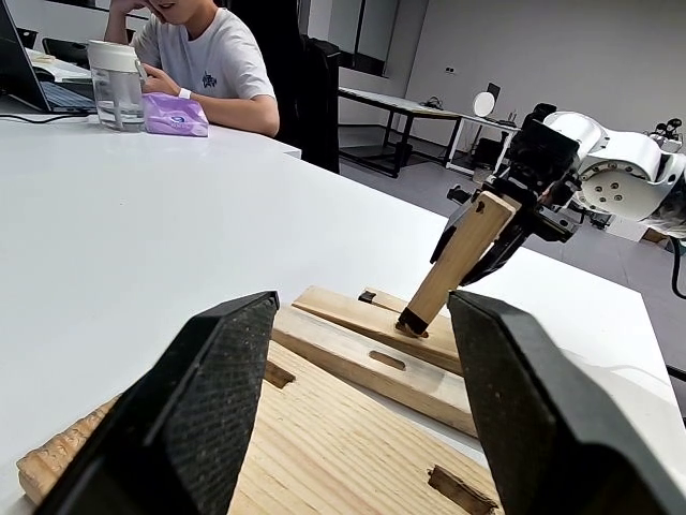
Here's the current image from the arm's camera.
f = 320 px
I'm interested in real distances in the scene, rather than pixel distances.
Measured point to point, pixel (233, 450) and pixel (254, 458) are 116 millimetres apart.
The distance from pixel (122, 101) to pixel (195, 321) is 777 millimetres.
In camera coordinates, pixel (669, 392) has a depth of 326 millimetres.
Between pixel (601, 172) and pixel (254, 458), the object deeper in the scene is pixel (601, 172).
Between pixel (195, 321) and pixel (122, 101), the one closer to the camera is pixel (195, 321).
Of pixel (456, 324) and pixel (233, 450), the camera is farther from pixel (456, 324).
Going straight from pixel (456, 324) to pixel (601, 172) covers 291 millimetres.
